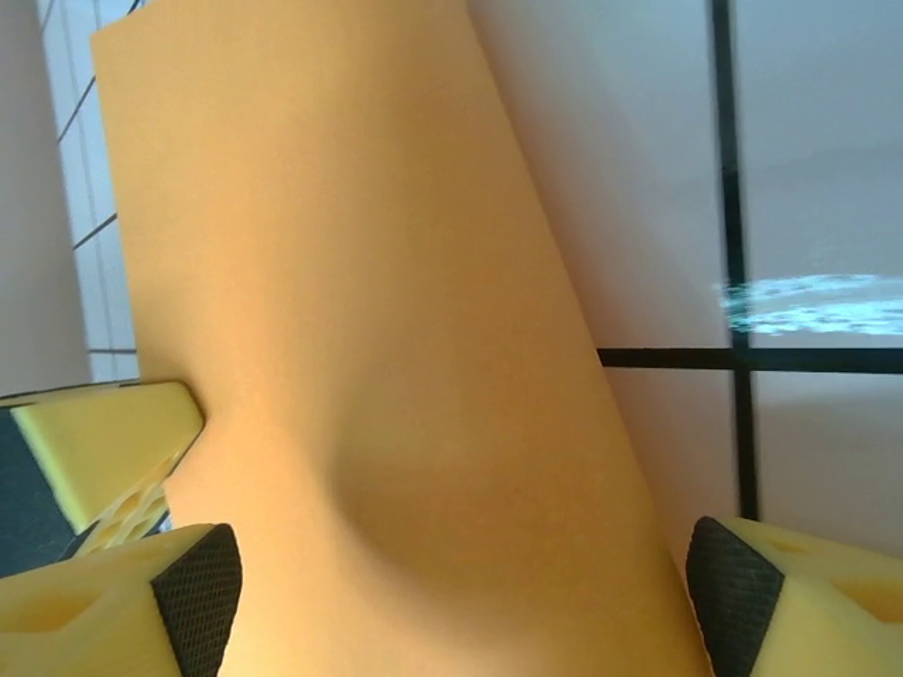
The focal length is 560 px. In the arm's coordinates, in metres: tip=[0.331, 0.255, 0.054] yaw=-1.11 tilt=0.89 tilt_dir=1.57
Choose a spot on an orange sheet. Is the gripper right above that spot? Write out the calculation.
Orange sheet: pixel (412, 454)
Going straight down, the gripper lands at: (550, 511)
Gap right in the picture: about -0.027 m
Gap up in the picture: about 0.008 m
Picture right, in the arm's axes = (cos(yaw), sin(yaw)) = (cos(-1.11), sin(-1.11)) = (0.445, -0.896)
Picture up, in the arm's axes = (-sin(yaw), cos(yaw)) = (0.896, 0.445)
Move = gap right * picture right + gap up * picture up = -0.027 * (0.445, -0.896) + 0.008 * (0.896, 0.445) = (-0.005, 0.028) m
New position = tip + move = (0.331, 0.255) + (-0.005, 0.028) = (0.326, 0.283) m
Distance to move = sqrt((-0.005)^2 + 0.028^2) = 0.028 m
Lined up (within 0.02 m)? 0.028 >= 0.02, so no
